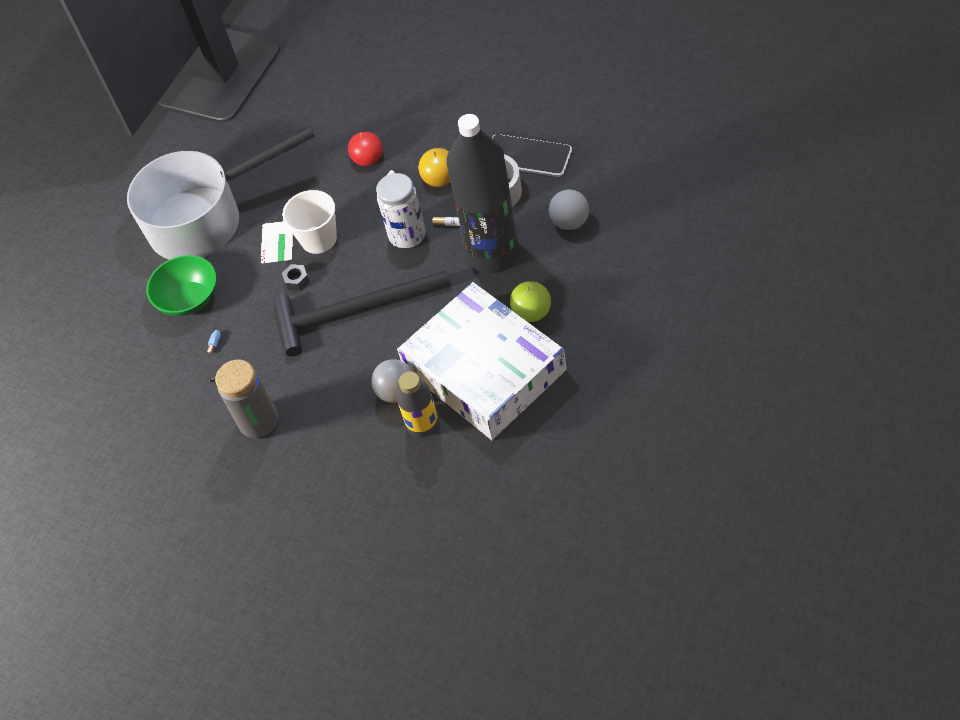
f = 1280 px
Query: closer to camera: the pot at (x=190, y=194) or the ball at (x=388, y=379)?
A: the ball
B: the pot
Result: A
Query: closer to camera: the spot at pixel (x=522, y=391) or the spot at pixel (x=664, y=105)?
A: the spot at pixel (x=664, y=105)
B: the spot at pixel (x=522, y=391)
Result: B
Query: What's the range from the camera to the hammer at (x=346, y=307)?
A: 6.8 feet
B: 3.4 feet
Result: A
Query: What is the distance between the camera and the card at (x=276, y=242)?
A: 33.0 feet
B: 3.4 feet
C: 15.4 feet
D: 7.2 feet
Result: D
